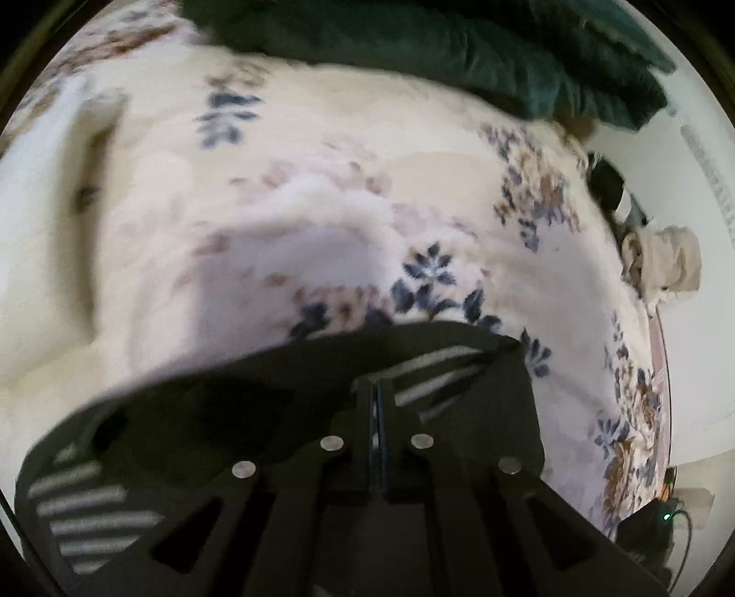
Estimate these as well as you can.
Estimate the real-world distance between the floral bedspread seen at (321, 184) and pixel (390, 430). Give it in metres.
0.166 m
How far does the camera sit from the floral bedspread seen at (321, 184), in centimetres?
18.2 cm
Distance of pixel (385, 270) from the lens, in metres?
0.185 m
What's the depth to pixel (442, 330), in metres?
0.184 m
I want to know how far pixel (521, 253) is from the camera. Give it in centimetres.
22.9 cm
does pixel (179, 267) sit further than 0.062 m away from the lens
Yep
